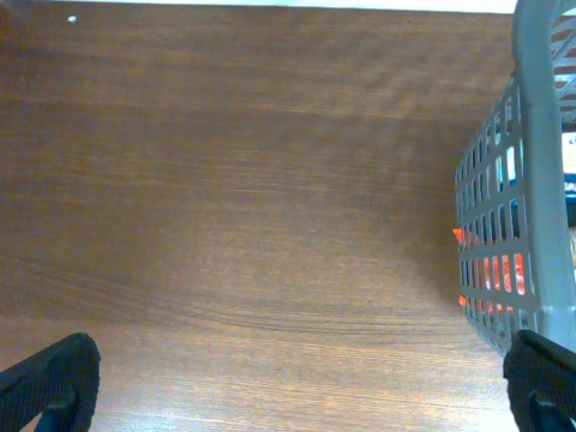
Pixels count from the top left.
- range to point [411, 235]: 454 millimetres
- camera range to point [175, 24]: 535 millimetres
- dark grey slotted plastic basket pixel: [538, 180]
